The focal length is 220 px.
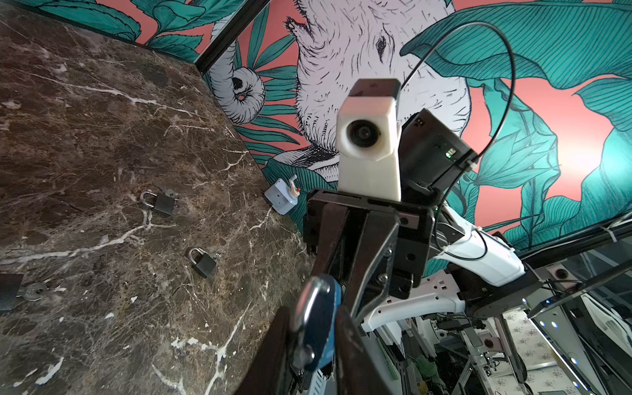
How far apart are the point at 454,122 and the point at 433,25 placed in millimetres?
236

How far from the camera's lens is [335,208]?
169mm

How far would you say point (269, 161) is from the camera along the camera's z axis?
30.85 inches

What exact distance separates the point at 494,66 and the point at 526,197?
337 mm

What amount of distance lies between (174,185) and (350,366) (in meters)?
0.46

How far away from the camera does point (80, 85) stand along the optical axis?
0.37 metres

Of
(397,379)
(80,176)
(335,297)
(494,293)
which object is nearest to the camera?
(335,297)

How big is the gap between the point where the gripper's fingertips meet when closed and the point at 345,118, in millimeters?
101

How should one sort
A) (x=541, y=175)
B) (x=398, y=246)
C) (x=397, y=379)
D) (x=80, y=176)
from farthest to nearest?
(x=397, y=379), (x=541, y=175), (x=80, y=176), (x=398, y=246)

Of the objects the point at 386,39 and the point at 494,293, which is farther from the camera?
the point at 386,39

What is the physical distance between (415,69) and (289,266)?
0.59 meters

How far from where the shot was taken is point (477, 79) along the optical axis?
22.21 inches

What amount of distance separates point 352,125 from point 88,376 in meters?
0.35

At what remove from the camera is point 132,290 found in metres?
0.29

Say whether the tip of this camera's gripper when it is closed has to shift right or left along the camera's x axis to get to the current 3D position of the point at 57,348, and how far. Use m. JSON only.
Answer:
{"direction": "left", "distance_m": 0.252}

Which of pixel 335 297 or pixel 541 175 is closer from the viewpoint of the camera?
pixel 335 297

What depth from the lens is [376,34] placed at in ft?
1.98

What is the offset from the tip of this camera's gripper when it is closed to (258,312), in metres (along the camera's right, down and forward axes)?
(-0.102, 0.177, 0.350)

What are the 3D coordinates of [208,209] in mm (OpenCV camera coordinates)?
(-212, 37, 466)

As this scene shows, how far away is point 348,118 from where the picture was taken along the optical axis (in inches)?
5.15

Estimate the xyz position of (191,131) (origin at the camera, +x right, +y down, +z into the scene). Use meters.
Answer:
(-0.285, -0.133, 0.535)

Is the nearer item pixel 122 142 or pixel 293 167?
pixel 122 142

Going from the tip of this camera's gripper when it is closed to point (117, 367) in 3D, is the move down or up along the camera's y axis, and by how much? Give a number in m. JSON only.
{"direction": "down", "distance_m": 0.136}

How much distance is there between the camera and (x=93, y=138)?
344 millimetres

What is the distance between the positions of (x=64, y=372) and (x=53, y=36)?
18.55 inches

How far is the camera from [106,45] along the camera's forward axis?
446 millimetres

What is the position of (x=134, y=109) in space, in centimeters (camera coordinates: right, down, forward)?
(-33.8, -14.6, 42.9)
